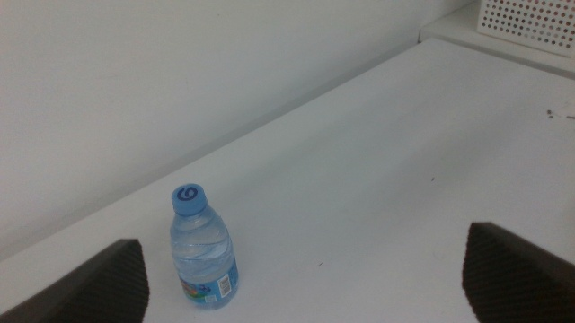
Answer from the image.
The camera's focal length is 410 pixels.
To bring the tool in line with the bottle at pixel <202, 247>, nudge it left.
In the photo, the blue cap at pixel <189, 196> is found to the left of the gripper.
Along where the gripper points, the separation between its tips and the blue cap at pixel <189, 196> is twenty-five centimetres.
